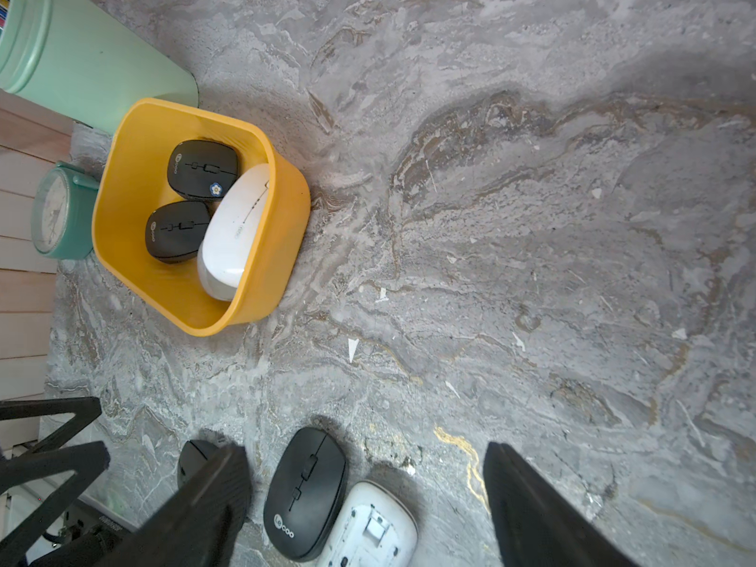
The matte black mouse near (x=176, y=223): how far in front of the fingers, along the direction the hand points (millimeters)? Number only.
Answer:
256
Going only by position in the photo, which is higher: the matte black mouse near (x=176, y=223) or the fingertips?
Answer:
the matte black mouse near (x=176, y=223)
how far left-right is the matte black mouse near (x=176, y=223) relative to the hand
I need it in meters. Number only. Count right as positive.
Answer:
-0.202
